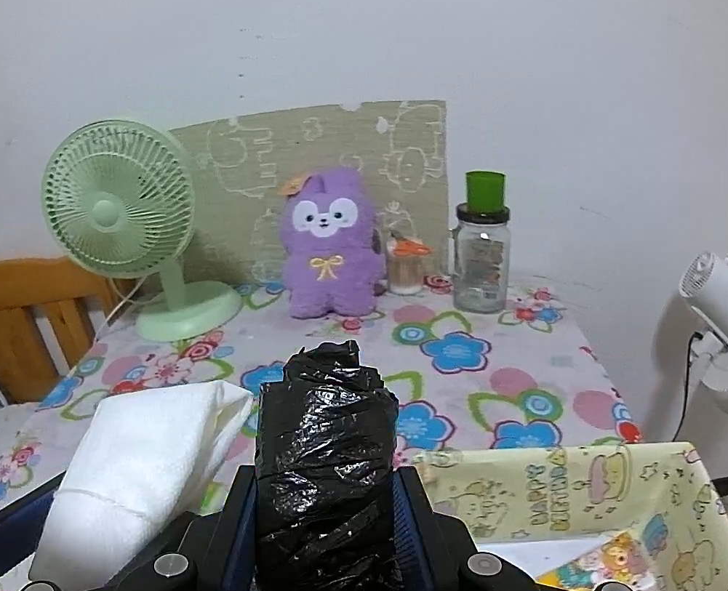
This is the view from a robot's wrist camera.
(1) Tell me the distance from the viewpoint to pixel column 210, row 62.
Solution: About 23.6 inches.
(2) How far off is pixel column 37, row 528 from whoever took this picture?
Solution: About 4.0 inches.
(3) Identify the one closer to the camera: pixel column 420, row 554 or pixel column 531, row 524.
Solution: Pixel column 420, row 554.
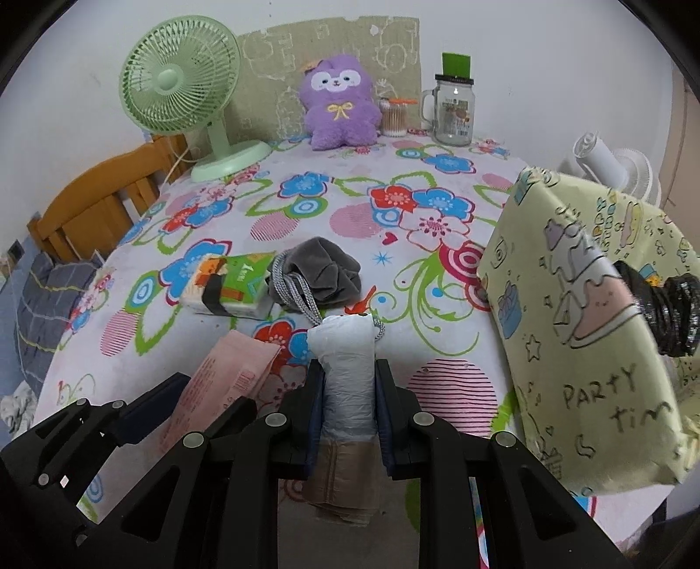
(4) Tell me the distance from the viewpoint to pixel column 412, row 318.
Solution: About 6.9 inches.
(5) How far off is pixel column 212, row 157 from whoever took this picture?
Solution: About 17.4 inches.
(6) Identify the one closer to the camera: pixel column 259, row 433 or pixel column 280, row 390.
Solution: Pixel column 259, row 433.
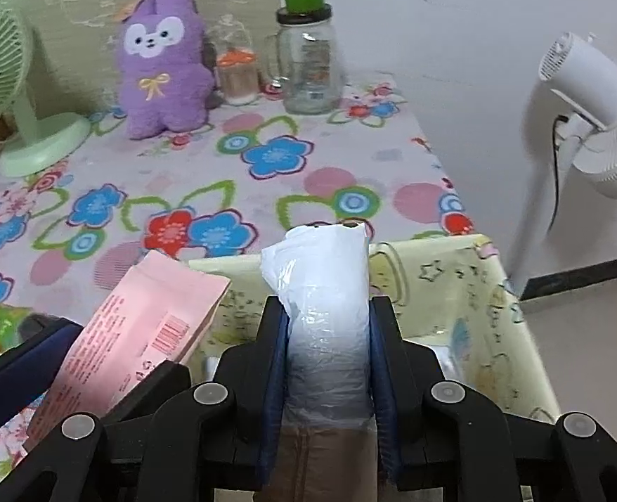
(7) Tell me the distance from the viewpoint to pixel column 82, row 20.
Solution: About 21.9 inches.
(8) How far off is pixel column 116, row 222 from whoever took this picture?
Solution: About 16.8 inches.
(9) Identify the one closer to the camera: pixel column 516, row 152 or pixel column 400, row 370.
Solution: Pixel column 400, row 370.
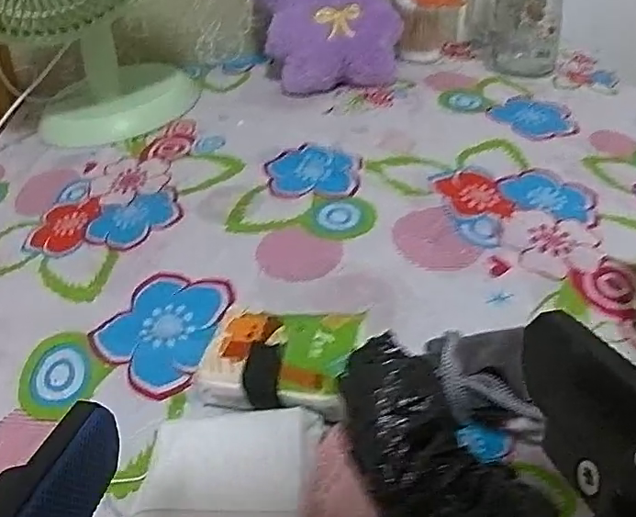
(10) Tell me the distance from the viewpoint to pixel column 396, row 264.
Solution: About 13.1 inches.
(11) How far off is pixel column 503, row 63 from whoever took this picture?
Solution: About 22.1 inches.
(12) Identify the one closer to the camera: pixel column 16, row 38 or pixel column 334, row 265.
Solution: Pixel column 334, row 265.
